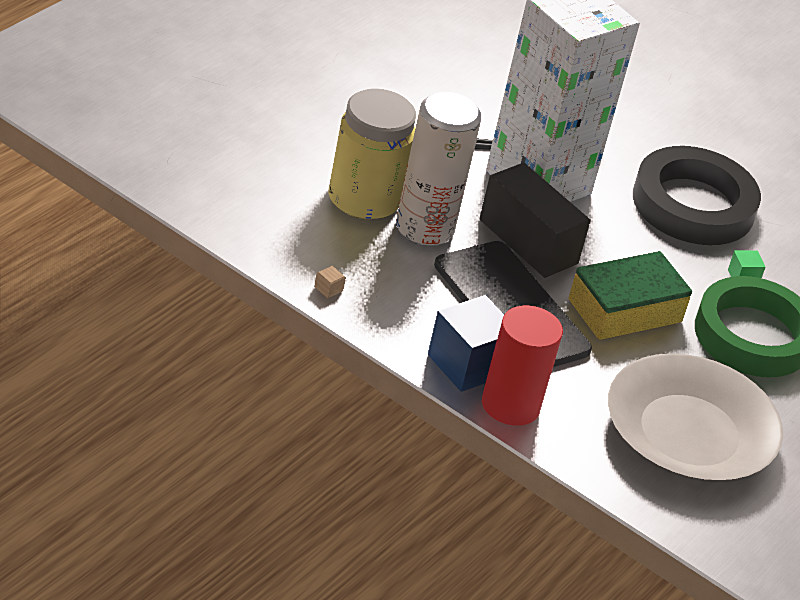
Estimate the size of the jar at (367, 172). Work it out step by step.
Real span ≈ 11.3 cm
Edge pixels: (359, 217), (384, 90)
Apparent span = √((384 − 359)² + (217 − 90)²) = 129 px
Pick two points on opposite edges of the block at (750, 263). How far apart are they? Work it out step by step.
Real span ≈ 3.0 cm
Edge pixels: (730, 262), (764, 264)
Apparent span = √((764 − 730)² + (264 − 262)²) = 34 px
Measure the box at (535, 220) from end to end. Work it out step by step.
Real span ≈ 10.5 cm
Edge pixels: (488, 180), (579, 258)
Apparent span = √((579 − 488)² + (258 − 180)²) = 120 px
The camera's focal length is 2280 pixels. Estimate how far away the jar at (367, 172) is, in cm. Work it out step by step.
Depth = focal length × real span / apparent span = 2280 × 11.3 / 129 = 199.7 cm
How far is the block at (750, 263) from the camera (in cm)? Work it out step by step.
Depth = focal length × real span / apparent span = 2280 × 3.0 / 34 = 201.2 cm
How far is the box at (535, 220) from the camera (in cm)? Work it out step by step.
Depth = focal length × real span / apparent span = 2280 × 10.5 / 120 = 199.5 cm
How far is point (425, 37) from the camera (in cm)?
223.6
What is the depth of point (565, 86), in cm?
195.8
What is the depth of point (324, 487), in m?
2.671
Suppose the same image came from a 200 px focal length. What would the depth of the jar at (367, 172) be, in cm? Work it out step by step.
Depth = focal length × real span / apparent span = 200 × 11.3 / 129 = 17.5 cm
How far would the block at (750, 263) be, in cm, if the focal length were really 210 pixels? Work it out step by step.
Depth = focal length × real span / apparent span = 210 × 3.0 / 34 = 18.5 cm
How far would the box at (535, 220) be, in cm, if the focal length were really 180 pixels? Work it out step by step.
Depth = focal length × real span / apparent span = 180 × 10.5 / 120 = 15.8 cm
